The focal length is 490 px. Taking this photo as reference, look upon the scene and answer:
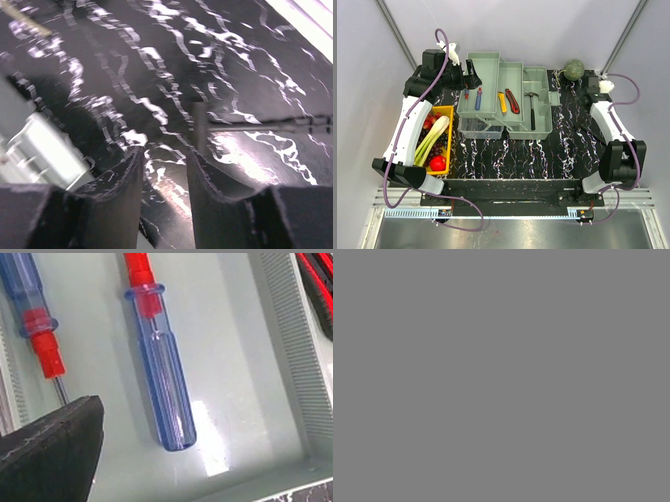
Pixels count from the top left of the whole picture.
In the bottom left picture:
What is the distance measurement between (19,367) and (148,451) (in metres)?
0.084

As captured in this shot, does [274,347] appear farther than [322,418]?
Yes

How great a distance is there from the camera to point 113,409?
28.8cm

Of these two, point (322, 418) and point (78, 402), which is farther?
point (322, 418)

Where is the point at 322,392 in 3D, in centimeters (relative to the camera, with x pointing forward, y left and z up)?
(27.5, -9.0, -0.9)

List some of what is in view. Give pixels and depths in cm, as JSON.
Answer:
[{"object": "red utility knife", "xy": [328, 284], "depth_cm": 37.4}]

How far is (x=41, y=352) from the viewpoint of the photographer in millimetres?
272

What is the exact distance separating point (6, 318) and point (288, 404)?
17.3 cm

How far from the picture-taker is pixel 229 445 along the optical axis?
0.300 m

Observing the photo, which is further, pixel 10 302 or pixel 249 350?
pixel 249 350

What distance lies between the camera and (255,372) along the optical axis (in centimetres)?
30.5

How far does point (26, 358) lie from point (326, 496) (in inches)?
14.57

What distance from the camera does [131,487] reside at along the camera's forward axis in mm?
289

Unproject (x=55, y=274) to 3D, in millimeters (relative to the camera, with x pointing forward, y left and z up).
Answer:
(284, 61, 58)

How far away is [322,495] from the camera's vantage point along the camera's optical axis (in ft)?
1.692

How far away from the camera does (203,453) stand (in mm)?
297

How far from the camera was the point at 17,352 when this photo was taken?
0.278 m

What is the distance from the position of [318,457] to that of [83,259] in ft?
0.607
